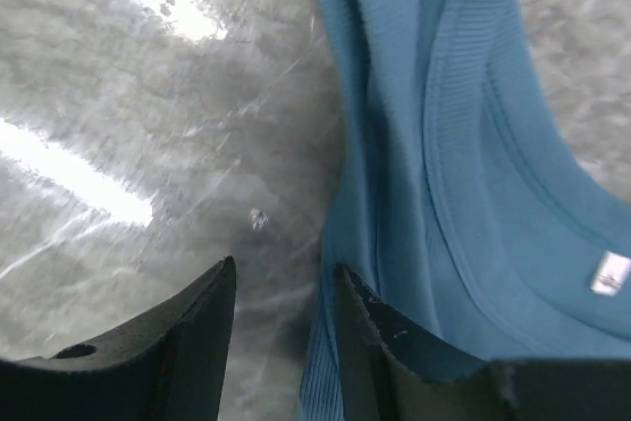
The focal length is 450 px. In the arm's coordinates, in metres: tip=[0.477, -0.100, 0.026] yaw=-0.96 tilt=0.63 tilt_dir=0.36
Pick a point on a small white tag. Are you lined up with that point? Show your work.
Small white tag: pixel (614, 268)
Going straight down, the gripper lands at: (281, 265)
Gap right in the picture ≈ 0.127 m
Gap up in the picture ≈ -0.005 m
Picture right, in the arm's axes = (cos(yaw), sin(yaw)) = (cos(-0.96), sin(-0.96)) = (0.574, -0.819)
Picture up, in the arm's axes = (-sin(yaw), cos(yaw)) = (0.819, 0.574)
Move = gap right · picture right + gap up · picture up = 0.127 · (0.574, -0.819) + (-0.005) · (0.819, 0.574) = (0.069, -0.107) m
Goal = tip + move = (0.477, -0.100) + (0.069, -0.107) = (0.546, -0.207) m
Distance to move = √(0.069² + (-0.107)²) = 0.127 m
Lined up (within 0.02 m)? 0.127 ≥ 0.02, so no
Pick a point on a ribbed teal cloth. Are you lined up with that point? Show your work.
Ribbed teal cloth: pixel (468, 216)
Going straight down, the gripper lands at: (281, 265)
Gap right in the picture ≈ 0.064 m
Gap up in the picture ≈ 0.018 m
Picture right, in the arm's axes = (cos(yaw), sin(yaw)) = (cos(-0.96), sin(-0.96)) = (0.574, -0.819)
Picture up, in the arm's axes = (-sin(yaw), cos(yaw)) = (0.819, 0.574)
Move = gap right · picture right + gap up · picture up = 0.064 · (0.574, -0.819) + 0.018 · (0.819, 0.574) = (0.051, -0.042) m
Goal = tip + move = (0.477, -0.100) + (0.051, -0.042) = (0.528, -0.142) m
Distance to move = √(0.051² + (-0.042)²) = 0.066 m
Lined up (within 0.02 m)? 0.066 ≥ 0.02, so no
